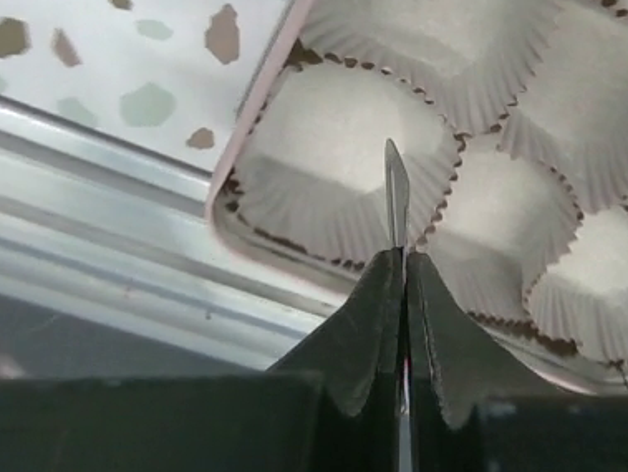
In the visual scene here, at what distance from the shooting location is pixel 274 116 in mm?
218

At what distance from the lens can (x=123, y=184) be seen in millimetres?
262

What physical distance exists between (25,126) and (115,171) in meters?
0.034

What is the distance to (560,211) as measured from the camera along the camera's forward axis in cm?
21.8

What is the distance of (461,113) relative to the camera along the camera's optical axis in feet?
0.666

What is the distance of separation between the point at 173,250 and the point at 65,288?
2.00 inches

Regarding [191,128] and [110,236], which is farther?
[110,236]

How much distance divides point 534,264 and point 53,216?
18.7cm

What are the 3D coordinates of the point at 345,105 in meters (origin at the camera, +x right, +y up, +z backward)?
(0.011, 0.044, -0.220)

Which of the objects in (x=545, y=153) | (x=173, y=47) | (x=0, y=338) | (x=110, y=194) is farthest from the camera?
(x=0, y=338)

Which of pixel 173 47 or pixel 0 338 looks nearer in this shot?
pixel 173 47

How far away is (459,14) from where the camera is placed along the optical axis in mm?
203

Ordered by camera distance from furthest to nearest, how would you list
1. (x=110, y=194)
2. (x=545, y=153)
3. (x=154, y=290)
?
1. (x=154, y=290)
2. (x=110, y=194)
3. (x=545, y=153)

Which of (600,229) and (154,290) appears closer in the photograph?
(600,229)

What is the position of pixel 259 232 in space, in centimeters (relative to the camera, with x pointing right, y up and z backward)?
(-1.7, 0.1, -21.9)

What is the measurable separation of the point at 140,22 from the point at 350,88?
74 mm

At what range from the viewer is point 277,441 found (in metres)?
0.033

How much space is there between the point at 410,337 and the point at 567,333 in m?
0.172

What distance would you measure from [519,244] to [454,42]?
81mm

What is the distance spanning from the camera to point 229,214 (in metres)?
0.212

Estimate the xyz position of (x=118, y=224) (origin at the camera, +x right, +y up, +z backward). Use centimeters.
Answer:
(-7.7, 0.5, -27.3)

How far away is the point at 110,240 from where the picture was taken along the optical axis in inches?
10.92

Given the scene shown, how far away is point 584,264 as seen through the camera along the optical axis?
257 mm
